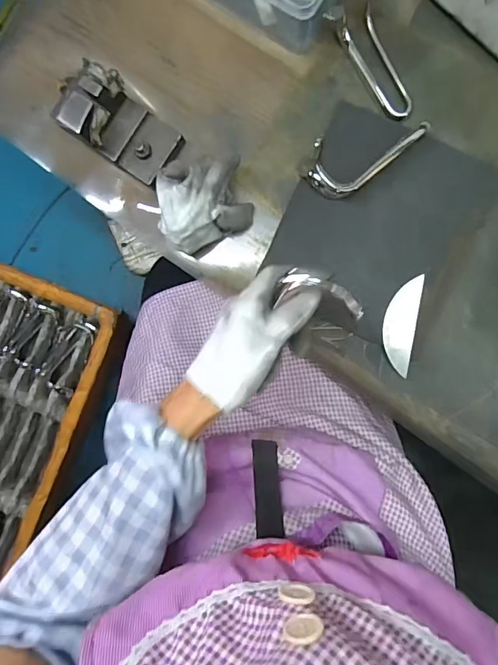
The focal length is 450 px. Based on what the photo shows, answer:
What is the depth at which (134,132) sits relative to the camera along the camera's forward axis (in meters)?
0.441

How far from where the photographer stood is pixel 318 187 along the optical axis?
17.38 inches

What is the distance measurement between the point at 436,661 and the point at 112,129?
19.06 inches

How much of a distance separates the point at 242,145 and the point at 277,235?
0.106 meters

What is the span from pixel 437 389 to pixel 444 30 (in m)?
0.357

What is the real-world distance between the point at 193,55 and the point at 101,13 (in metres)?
0.109

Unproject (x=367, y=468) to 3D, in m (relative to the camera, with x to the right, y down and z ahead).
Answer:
(0.119, 0.137, 0.466)

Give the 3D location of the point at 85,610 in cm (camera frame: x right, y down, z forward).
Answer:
(-11.3, 19.3, 31.6)

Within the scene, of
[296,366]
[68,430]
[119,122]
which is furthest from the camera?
[68,430]

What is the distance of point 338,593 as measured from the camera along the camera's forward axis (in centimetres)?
26.8

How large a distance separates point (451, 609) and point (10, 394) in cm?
68.7

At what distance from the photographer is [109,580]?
32.2 cm

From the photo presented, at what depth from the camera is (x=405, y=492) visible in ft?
1.604

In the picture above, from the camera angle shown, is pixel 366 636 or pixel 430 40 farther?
pixel 430 40

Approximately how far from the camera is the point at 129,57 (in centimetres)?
46.2

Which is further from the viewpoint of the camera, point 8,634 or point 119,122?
point 119,122

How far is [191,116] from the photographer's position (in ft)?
1.520

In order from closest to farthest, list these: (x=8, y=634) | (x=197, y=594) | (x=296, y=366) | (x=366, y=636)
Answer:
(x=366, y=636), (x=197, y=594), (x=8, y=634), (x=296, y=366)

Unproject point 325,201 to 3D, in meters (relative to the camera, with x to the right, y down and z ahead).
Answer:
(0.075, -0.129, 0.438)

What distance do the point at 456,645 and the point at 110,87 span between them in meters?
0.484

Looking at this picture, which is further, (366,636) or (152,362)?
(152,362)

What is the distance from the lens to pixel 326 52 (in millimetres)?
454

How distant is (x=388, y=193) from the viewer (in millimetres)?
427
